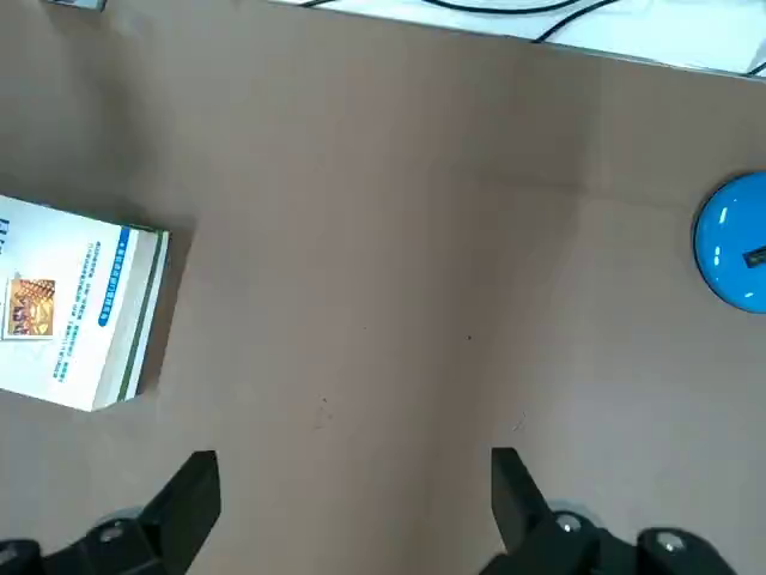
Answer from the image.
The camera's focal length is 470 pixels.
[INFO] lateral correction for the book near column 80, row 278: left
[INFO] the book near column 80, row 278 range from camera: 41.3 centimetres
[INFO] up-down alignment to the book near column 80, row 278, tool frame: up: 3.4 centimetres
